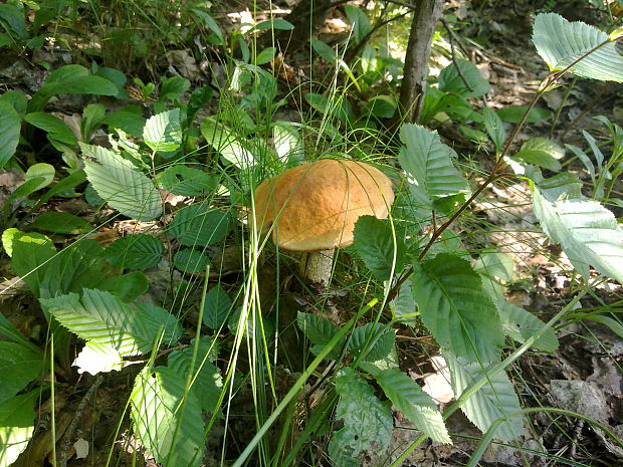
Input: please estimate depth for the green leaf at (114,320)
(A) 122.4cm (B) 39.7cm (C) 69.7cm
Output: (B) 39.7cm
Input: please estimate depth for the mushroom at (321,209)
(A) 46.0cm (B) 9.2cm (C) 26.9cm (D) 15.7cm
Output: (A) 46.0cm
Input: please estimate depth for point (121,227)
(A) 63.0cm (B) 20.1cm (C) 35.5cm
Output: (A) 63.0cm
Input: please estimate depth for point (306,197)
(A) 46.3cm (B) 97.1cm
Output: (A) 46.3cm
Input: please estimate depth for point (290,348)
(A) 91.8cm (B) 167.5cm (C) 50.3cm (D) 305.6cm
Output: (C) 50.3cm
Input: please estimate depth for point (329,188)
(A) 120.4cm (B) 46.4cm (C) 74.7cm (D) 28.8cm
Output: (B) 46.4cm
